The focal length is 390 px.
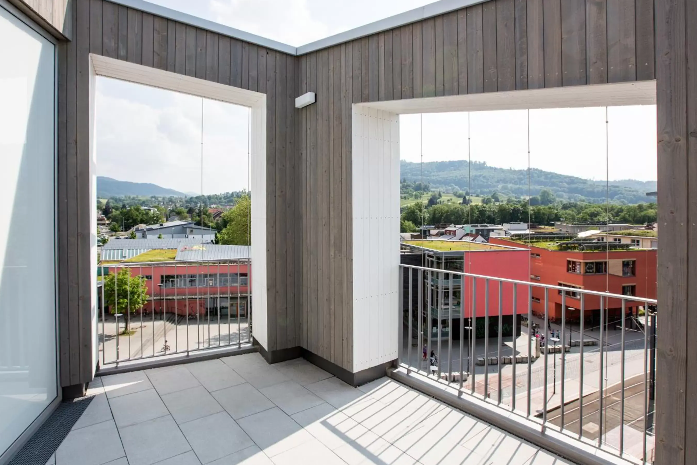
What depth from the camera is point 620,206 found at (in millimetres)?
2092

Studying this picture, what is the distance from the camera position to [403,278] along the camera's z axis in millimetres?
3236

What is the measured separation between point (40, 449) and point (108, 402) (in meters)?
0.55

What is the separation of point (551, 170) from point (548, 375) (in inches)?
52.0

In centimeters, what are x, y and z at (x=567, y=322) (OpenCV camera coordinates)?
(126, 51, 225)

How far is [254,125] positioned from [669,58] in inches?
120

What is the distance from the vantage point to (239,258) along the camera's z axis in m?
3.85

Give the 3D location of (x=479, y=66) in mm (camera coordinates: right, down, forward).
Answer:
(774, -985, 2321)

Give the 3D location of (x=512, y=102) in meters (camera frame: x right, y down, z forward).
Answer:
(1.02, -0.81, 2.43)

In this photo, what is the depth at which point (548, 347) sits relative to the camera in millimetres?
2215

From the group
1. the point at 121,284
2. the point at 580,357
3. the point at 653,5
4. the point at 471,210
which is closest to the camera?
the point at 653,5

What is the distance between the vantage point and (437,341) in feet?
9.51

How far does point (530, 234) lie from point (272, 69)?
2479mm

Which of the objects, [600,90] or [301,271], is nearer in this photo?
[600,90]

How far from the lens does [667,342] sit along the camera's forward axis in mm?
1144

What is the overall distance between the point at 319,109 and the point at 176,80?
115 cm

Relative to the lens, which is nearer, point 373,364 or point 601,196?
point 601,196

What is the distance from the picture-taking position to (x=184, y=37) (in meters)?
2.94

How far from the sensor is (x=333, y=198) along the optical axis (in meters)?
3.14

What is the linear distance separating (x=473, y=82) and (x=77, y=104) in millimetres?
2586

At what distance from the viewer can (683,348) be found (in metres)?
1.11

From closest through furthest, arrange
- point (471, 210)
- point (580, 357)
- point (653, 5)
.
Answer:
point (653, 5) < point (580, 357) < point (471, 210)

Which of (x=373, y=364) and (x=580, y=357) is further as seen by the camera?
(x=373, y=364)
